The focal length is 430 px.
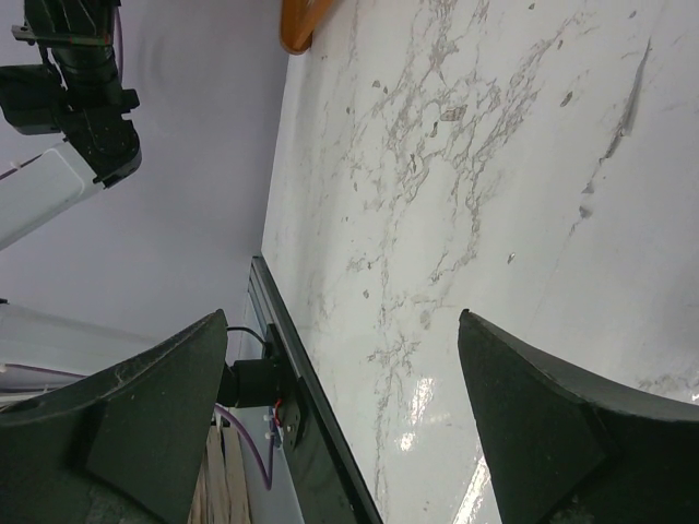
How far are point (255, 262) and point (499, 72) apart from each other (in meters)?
0.639

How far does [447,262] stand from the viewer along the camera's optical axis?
271 millimetres

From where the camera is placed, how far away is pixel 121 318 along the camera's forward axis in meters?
0.796

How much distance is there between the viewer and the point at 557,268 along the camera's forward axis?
19.4 centimetres

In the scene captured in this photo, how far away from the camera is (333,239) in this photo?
45.1cm

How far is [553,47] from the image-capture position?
201mm

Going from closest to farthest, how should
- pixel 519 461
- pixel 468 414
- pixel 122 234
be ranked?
pixel 519 461 < pixel 468 414 < pixel 122 234

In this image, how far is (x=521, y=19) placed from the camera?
0.221 m

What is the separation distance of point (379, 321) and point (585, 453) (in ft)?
0.922

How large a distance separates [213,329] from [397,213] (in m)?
0.220

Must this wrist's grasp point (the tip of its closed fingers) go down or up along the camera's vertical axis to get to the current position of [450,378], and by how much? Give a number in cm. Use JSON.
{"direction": "down", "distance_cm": 5.0}

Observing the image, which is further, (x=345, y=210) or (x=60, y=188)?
(x=60, y=188)

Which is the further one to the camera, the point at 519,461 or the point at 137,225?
the point at 137,225

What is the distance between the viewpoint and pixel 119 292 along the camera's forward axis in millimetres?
774

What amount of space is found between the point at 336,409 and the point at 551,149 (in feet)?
1.048

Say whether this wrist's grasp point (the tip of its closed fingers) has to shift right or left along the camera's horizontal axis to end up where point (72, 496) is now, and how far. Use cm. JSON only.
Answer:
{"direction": "left", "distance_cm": 4.1}

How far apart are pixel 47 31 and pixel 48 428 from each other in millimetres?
472

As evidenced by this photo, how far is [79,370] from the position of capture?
0.473 m

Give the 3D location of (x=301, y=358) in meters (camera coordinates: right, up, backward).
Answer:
(-0.057, -0.121, -0.542)

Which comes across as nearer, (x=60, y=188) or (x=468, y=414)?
(x=468, y=414)

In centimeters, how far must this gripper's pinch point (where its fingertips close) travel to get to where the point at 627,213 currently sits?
12.0

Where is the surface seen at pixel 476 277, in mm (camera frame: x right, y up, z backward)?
(74, -9, -244)

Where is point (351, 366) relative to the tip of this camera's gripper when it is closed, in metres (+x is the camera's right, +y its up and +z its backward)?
(0.005, -0.075, -0.248)

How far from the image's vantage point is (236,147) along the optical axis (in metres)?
0.731

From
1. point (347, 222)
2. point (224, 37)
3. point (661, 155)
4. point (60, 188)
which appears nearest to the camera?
point (661, 155)

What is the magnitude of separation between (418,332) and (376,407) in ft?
0.303

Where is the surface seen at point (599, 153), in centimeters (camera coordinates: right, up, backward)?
(10.6, 4.6, -17.7)
